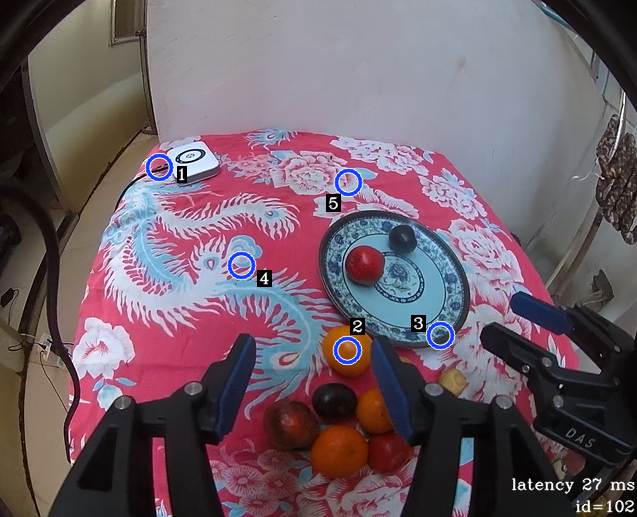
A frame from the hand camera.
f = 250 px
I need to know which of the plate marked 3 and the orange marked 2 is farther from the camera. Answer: the plate
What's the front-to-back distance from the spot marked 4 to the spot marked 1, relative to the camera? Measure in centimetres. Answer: approx. 6.2 cm
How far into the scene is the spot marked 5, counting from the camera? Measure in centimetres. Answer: approx. 31.4 cm
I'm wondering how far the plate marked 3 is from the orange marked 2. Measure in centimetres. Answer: approx. 8.8 cm
